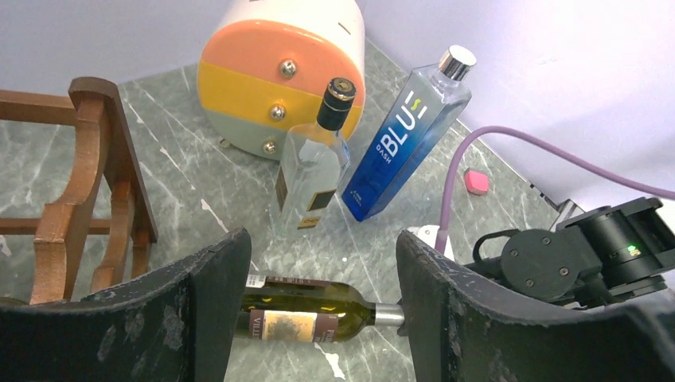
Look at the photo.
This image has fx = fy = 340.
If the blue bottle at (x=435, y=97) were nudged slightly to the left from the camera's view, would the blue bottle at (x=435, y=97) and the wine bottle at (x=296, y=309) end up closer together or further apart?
Closer together.
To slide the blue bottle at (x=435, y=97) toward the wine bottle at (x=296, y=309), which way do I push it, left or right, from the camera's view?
Left.
